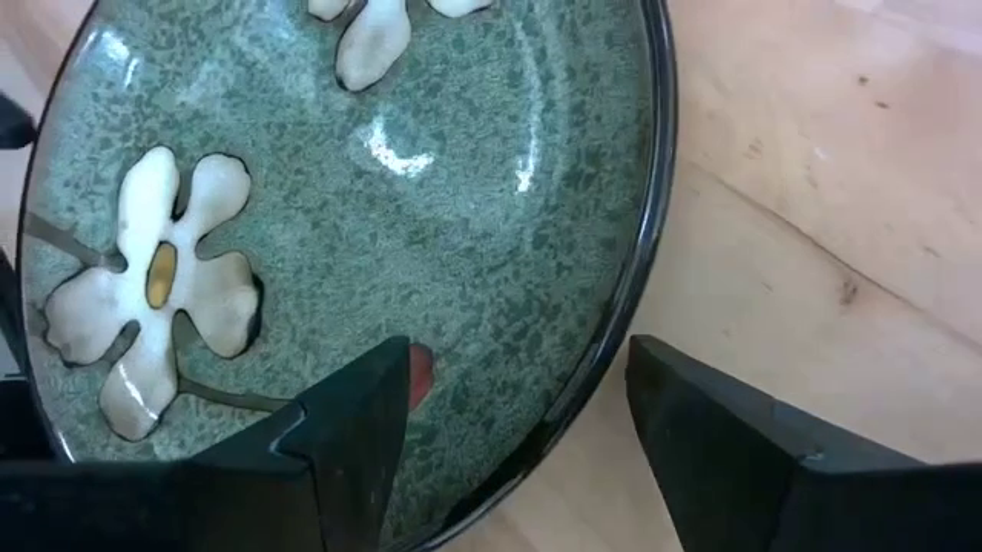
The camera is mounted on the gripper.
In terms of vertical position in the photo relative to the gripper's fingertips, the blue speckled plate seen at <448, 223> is further up.
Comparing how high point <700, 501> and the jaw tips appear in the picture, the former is lower.
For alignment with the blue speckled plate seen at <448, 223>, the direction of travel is left.
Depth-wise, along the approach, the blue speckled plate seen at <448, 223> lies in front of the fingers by 1 in.
